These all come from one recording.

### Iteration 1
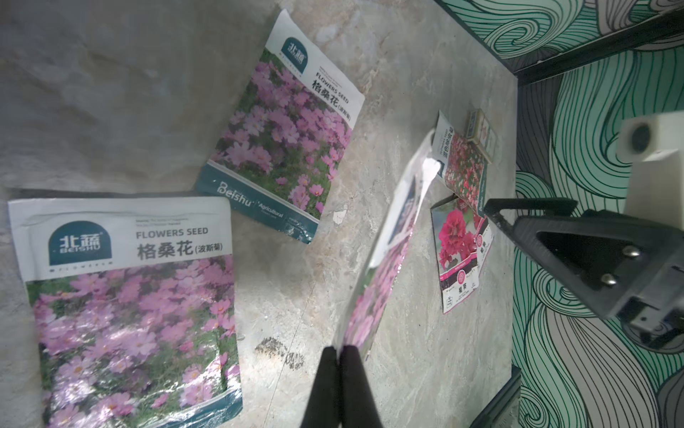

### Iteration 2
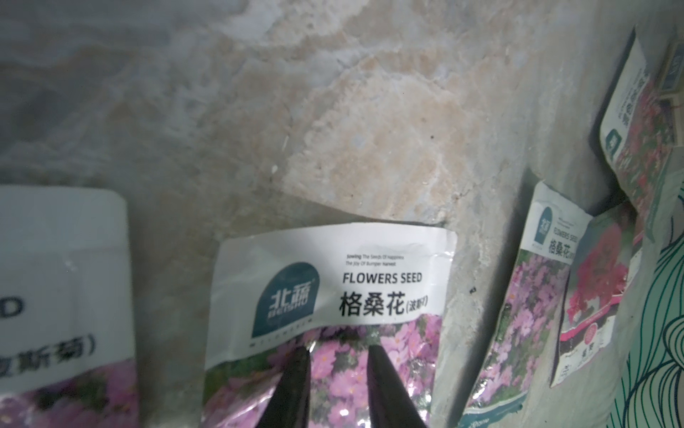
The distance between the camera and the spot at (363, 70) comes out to 8.8 centimetres.
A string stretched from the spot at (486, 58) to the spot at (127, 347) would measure 17.7 centimetres.
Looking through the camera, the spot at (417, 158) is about 10.8 centimetres away.
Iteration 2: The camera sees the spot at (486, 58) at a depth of 11.7 centimetres.
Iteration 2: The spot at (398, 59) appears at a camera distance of 9.4 centimetres.
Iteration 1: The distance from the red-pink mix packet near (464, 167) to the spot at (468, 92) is 13.7 centimetres.
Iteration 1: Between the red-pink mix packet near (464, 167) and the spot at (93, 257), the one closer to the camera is the spot at (93, 257).
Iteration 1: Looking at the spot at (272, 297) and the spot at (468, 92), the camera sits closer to the spot at (272, 297).
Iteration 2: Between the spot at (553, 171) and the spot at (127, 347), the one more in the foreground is the spot at (127, 347).
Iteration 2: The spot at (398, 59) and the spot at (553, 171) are 14.9 centimetres apart.
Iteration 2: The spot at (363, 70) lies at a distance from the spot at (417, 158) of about 4.2 centimetres.
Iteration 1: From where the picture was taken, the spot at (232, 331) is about 20.0 centimetres away.
